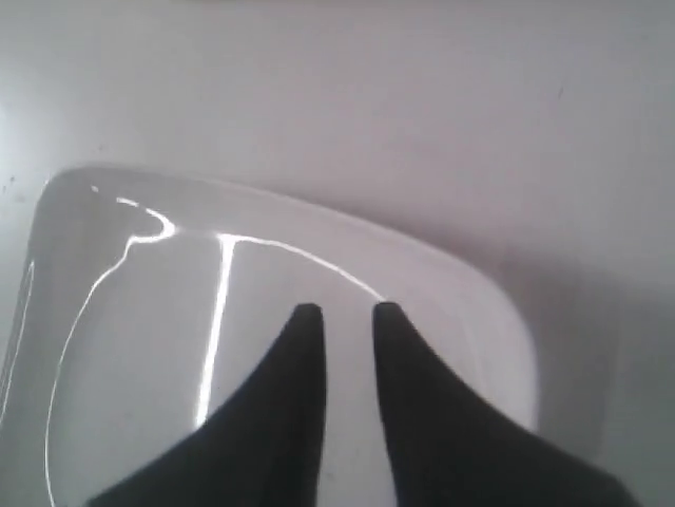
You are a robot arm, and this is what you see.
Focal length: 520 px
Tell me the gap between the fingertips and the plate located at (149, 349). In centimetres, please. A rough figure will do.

16 centimeters

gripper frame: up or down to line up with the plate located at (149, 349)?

down

